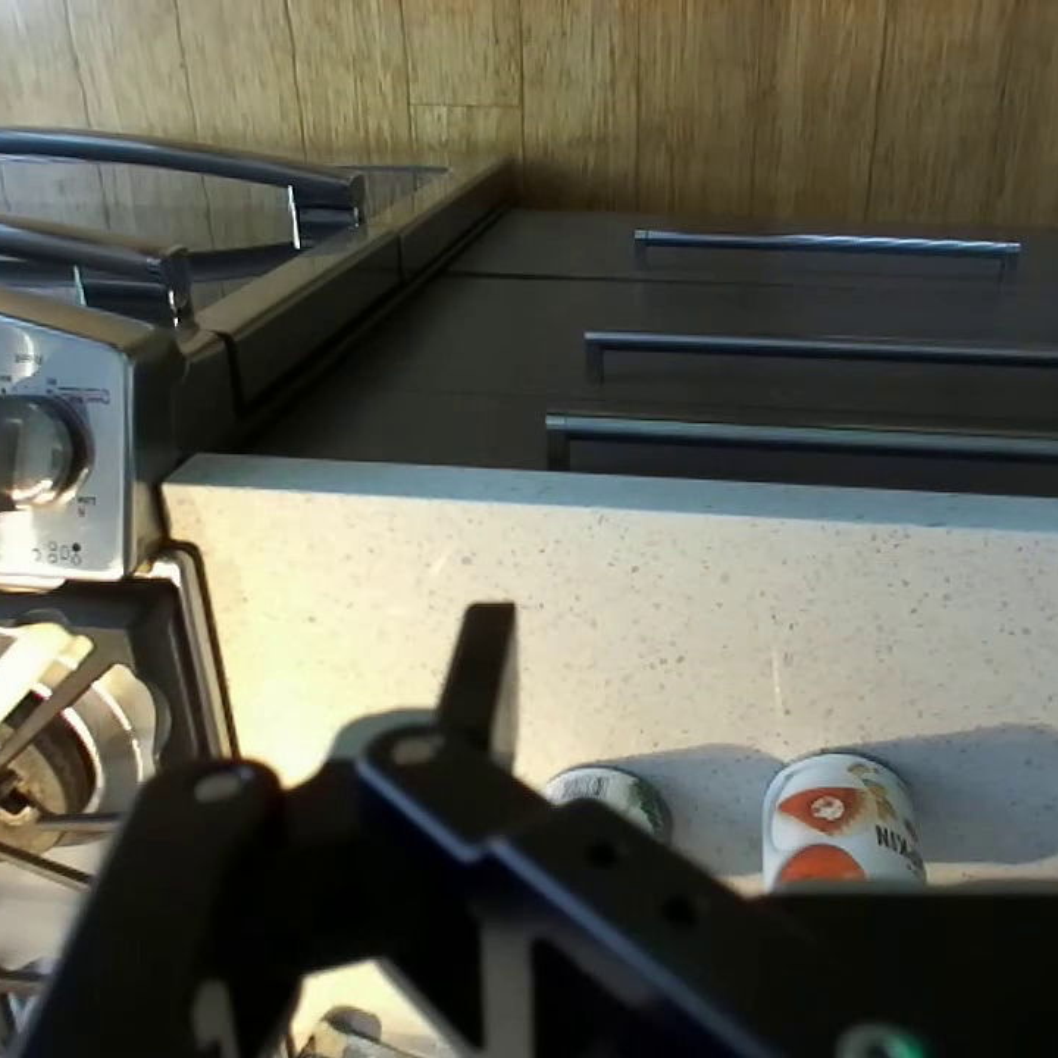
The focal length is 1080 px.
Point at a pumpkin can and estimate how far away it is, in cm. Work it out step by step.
Location: (842, 823)
Opposite edges: (763, 821), (912, 816)
Apparent size = √((912 - 763)² + (821 - 816)²) = 149 px
Physical size ≈ 6.8 cm
Depth = focal length · physical size / apparent size = 1080 · 6.8 / 149 = 49.3 cm
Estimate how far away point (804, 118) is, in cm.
121.1
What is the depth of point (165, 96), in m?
1.29
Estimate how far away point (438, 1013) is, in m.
0.11
